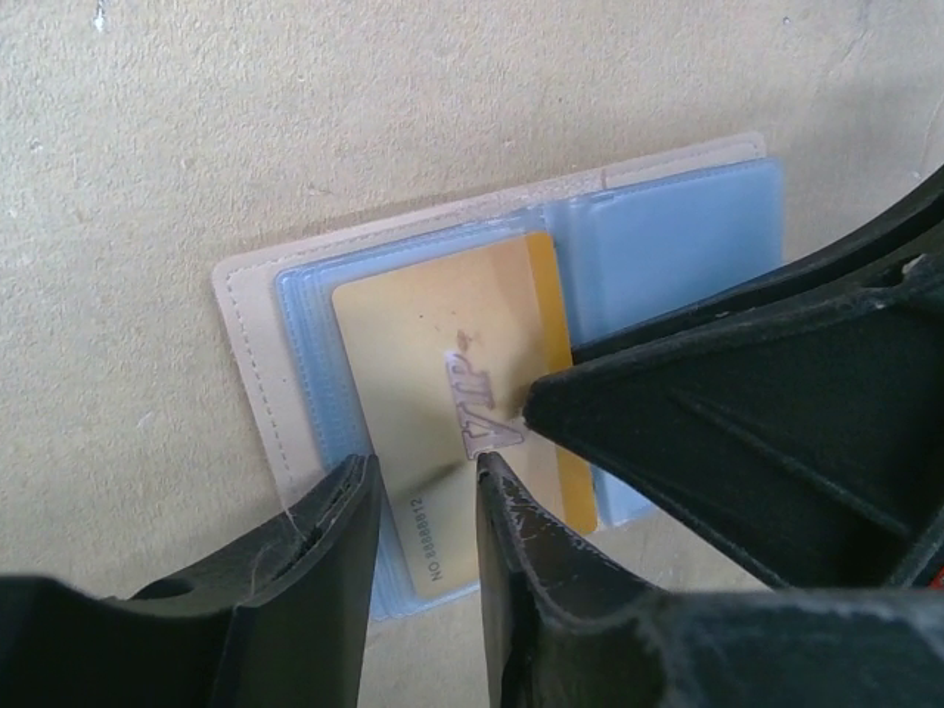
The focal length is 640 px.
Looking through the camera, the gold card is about 6.1 inches away.
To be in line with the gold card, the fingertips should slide 0.2 inches to the right.
